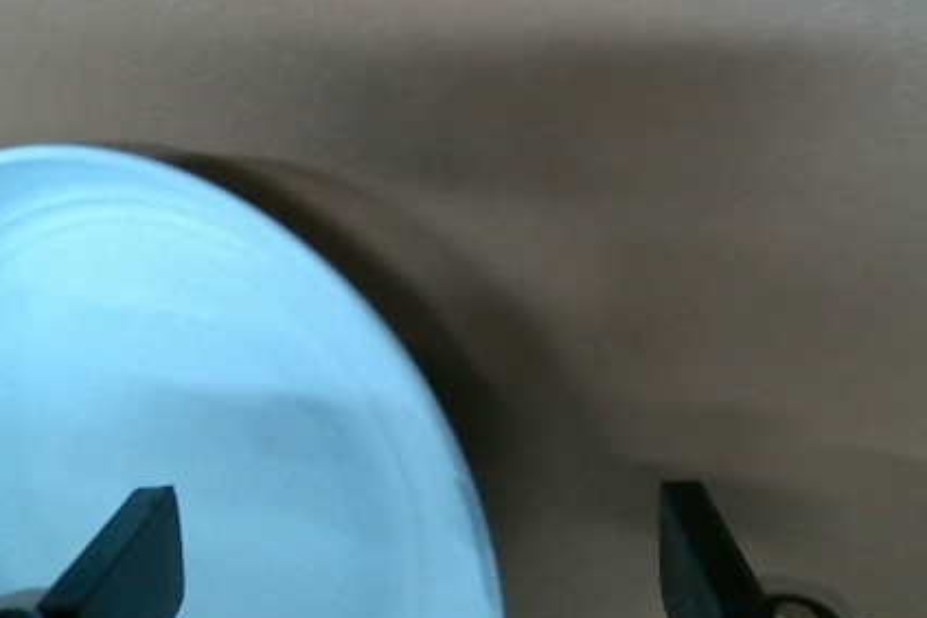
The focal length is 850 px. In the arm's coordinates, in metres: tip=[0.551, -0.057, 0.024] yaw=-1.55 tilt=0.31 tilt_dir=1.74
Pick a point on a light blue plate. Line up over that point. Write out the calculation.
Light blue plate: pixel (60, 327)
Spot straight below the gripper: (447, 465)
Error right in the image ≈ -0.107 m
Error up in the image ≈ 0.018 m
Image right, in the arm's axes = (cos(yaw), sin(yaw)) = (cos(-1.55), sin(-1.55)) = (0.021, -1.000)
Image up, in the arm's axes = (-sin(yaw), cos(yaw)) = (1.000, 0.021)
Move = error right · image right + error up · image up = -0.107 · (0.021, -1.000) + 0.018 · (1.000, 0.021) = (0.016, 0.107) m
Goal = tip + move = (0.551, -0.057) + (0.016, 0.107) = (0.567, 0.050) m
Distance to move = √(0.016² + 0.107²) = 0.108 m
Lined up to begin with (within 0.02 m)? 0.108 ≥ 0.02, so no
